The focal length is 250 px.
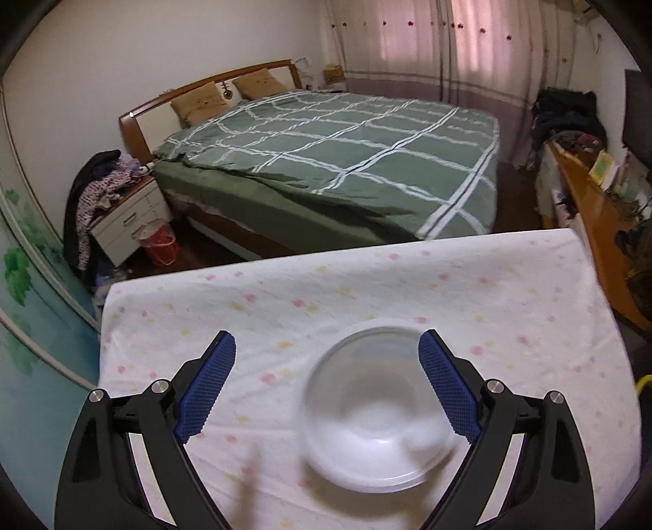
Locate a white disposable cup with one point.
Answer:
(378, 407)

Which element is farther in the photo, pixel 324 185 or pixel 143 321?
pixel 324 185

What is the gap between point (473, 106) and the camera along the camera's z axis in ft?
5.981

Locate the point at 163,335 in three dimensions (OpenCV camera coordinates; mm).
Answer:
(-159, 66, 205)

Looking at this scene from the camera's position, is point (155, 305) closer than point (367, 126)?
Yes

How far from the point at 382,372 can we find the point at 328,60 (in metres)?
3.625

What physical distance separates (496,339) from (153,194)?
1.884 metres

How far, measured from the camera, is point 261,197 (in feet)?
2.740

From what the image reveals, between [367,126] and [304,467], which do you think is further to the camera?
[367,126]

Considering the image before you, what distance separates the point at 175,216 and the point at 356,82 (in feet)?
8.426

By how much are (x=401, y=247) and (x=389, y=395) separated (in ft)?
0.424

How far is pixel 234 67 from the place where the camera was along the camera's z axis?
171.6cm

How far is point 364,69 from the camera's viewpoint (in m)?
2.264

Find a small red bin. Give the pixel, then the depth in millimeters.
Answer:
[159, 244], 1355 millimeters

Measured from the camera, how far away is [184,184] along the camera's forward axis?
1.173m

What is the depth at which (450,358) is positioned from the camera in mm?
82

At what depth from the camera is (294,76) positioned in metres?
2.206

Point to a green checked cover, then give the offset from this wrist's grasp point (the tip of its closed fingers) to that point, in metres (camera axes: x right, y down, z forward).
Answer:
[346,162], offset (0.084, -0.405, 0.691)

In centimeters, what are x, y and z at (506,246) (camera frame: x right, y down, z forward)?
(19.1, -2.3, 20.9)

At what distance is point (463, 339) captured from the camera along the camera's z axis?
17.6cm

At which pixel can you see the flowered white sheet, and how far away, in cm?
(285,301), 21.1 cm
